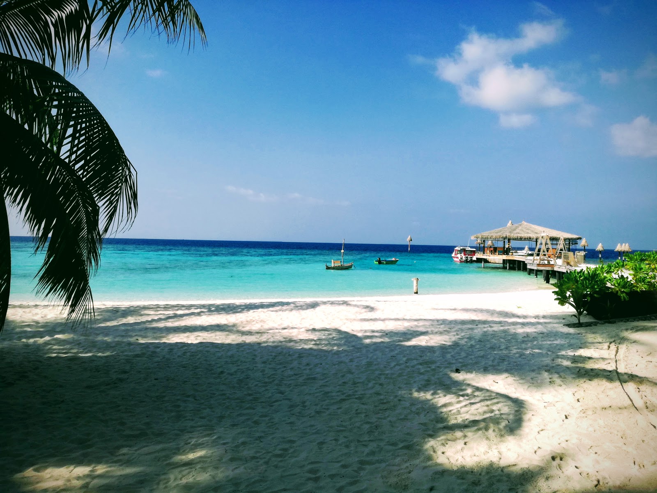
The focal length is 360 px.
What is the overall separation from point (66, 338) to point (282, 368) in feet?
15.1

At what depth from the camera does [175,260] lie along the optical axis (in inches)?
1683

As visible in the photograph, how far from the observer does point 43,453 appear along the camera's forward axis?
3.10 metres

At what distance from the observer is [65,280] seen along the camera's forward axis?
12.5 feet

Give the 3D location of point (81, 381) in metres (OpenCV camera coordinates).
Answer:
(-3.27, 1.79, 4.78)

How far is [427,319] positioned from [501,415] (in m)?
5.21

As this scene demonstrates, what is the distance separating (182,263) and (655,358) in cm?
3954

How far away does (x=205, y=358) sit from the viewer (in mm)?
5984

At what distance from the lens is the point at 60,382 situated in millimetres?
4711

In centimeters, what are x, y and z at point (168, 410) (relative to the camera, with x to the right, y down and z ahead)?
(-178, 183, 403)

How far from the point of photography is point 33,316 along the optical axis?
889 centimetres

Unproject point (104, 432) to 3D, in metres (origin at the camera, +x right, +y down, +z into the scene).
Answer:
(-2.16, 1.79, 3.48)

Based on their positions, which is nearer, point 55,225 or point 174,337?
point 55,225

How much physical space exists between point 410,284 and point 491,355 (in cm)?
1704

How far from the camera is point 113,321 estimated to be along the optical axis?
8664 millimetres

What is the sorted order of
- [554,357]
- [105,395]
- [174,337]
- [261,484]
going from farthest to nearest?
1. [174,337]
2. [554,357]
3. [105,395]
4. [261,484]

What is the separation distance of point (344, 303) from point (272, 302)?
7.70 feet

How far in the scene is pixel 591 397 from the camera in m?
4.12

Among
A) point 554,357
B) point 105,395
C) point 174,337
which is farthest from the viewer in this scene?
point 174,337

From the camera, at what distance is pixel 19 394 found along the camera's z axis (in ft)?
14.0

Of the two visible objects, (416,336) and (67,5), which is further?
(416,336)

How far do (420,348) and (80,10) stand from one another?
678cm

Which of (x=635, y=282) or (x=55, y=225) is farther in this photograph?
(x=635, y=282)
